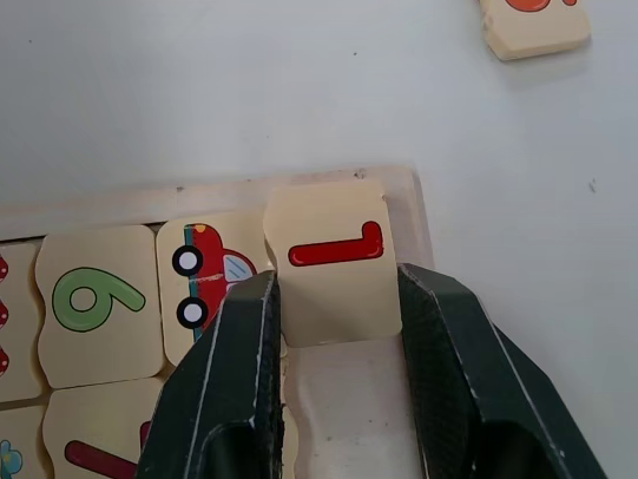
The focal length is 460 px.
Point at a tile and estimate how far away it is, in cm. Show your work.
Pixel: (100, 336)
Edge pixels: (90, 230), (103, 381)
Span in pixels = √((103 − 90)² + (381 − 230)²) = 152 px
Actual span ≈ 3.5 cm
Depth = focal length × actual span / span in pixels = 460 × 3.5 / 152 = 10.6 cm
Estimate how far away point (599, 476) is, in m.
0.055
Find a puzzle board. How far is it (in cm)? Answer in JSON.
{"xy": [334, 468], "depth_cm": 10.4}
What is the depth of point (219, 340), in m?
0.072
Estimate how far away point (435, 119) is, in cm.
11.6
